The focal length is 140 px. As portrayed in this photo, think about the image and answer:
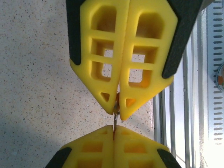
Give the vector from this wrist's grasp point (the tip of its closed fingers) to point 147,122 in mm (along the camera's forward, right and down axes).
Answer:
(181, 70, 44)

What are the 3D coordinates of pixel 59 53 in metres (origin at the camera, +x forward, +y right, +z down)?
(0.256, -0.099, -0.057)

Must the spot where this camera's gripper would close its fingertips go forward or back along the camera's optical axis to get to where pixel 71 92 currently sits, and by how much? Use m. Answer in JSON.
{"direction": "forward", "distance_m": 0.170}

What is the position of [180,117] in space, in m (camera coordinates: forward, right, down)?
(0.276, 0.140, 0.069)

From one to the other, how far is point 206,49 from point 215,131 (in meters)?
0.170

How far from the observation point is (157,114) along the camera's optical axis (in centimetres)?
27.4

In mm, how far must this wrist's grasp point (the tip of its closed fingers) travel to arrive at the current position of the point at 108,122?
183

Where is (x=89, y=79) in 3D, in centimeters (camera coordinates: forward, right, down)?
(7.0, -1.1, -0.3)

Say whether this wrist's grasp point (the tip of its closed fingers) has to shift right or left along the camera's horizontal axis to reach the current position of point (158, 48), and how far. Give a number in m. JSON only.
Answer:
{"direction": "right", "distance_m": 0.019}

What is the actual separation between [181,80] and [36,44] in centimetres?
28.8

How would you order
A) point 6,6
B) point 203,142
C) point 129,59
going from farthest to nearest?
point 203,142 > point 6,6 > point 129,59

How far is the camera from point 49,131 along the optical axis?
0.268m

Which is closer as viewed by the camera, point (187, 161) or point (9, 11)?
point (9, 11)

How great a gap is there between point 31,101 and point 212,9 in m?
0.393

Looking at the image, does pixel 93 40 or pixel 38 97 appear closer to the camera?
pixel 93 40

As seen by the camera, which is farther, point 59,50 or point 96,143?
point 59,50

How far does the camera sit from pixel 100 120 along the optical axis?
0.886 feet

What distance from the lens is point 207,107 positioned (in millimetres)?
276

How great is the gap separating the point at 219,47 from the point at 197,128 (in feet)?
0.552

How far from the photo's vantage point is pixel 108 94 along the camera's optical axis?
77 millimetres

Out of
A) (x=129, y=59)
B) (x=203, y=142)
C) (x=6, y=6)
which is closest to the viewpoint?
(x=129, y=59)

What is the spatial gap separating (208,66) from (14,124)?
400 mm

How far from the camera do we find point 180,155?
282mm

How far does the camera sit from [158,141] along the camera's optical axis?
0.279 m

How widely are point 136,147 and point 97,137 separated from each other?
2.1cm

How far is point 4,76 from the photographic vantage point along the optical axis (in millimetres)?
255

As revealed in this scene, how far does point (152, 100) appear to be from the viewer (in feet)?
0.890
